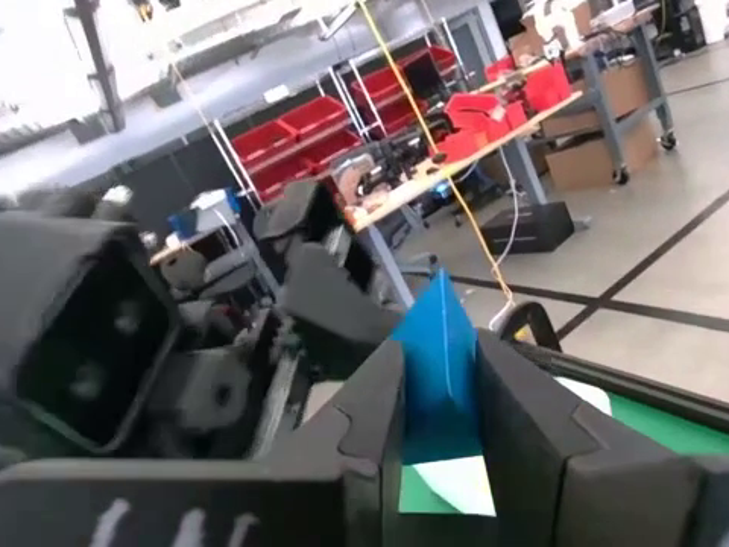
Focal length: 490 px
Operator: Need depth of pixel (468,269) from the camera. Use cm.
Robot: Its depth is about 318.9 centimeters.
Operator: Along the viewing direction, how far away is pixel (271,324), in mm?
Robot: Close to 158 millimeters.
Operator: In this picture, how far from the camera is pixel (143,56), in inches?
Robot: About 156.6 inches.
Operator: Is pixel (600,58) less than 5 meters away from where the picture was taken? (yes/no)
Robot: Yes
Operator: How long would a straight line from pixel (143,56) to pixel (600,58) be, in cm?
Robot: 344.6 centimeters
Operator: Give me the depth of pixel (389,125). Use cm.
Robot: It's 466.3 centimeters away.
